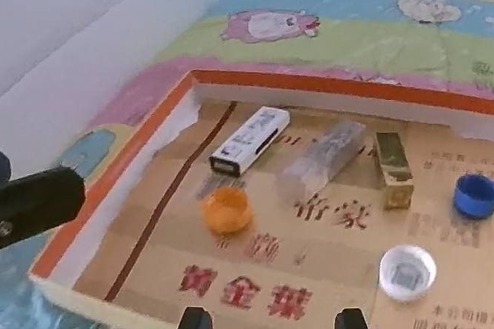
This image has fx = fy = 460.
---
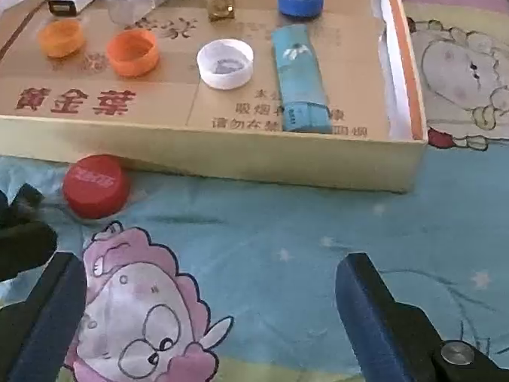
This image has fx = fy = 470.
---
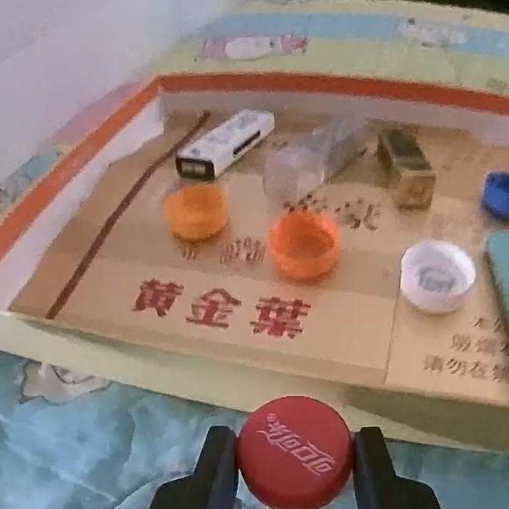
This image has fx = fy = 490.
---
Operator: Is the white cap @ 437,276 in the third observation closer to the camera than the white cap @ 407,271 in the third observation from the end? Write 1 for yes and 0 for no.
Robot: 1
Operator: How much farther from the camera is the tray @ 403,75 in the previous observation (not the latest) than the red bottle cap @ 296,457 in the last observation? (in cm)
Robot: 10.8 cm
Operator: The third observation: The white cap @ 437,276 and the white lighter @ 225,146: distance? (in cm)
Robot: 14.3 cm
